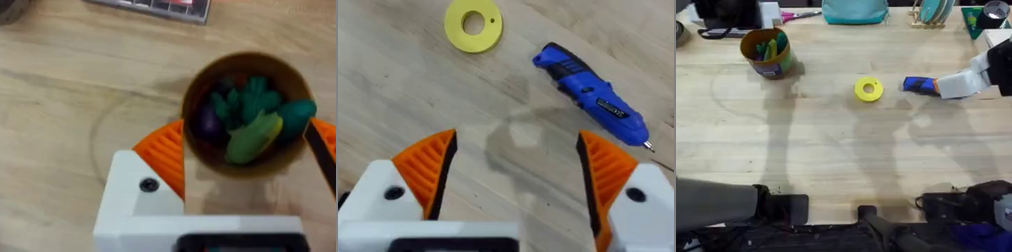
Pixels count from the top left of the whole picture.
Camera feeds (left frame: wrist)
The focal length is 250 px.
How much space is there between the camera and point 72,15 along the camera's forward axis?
0.42m

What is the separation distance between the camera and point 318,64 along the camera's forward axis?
0.36 meters

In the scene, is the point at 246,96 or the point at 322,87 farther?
the point at 322,87

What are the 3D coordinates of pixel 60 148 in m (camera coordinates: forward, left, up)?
(0.408, 0.168, -0.034)

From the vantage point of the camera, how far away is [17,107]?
16.62 inches

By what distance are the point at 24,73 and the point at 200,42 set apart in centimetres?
28.6

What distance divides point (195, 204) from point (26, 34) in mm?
381

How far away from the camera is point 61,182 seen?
1.322ft

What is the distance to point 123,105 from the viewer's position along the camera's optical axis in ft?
1.30

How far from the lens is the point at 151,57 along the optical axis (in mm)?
396

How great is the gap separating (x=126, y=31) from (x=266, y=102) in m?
0.24

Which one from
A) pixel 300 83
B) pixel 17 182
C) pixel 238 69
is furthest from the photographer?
pixel 17 182

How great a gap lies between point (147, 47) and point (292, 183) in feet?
0.97

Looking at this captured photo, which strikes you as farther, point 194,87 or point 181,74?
point 181,74

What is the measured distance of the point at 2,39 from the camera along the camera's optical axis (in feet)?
1.42

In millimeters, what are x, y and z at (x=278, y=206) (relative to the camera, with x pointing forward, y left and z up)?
(353, -157, -115)

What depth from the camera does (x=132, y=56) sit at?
15.78 inches
